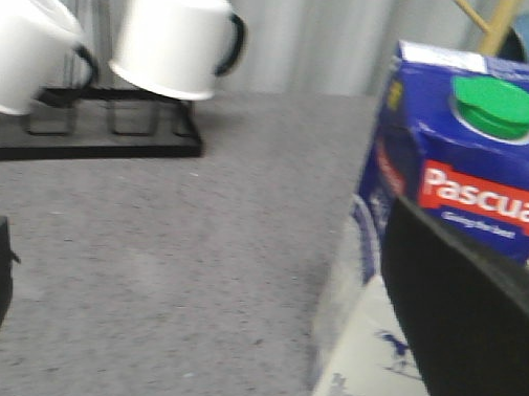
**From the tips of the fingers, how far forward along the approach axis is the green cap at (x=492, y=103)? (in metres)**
Still 0.112 metres.

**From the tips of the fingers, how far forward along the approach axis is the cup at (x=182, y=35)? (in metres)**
Still 0.331 metres.

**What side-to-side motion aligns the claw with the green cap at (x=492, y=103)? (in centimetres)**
Probably 12.7 centimetres to the right.

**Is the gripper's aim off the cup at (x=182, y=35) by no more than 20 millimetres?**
Yes.

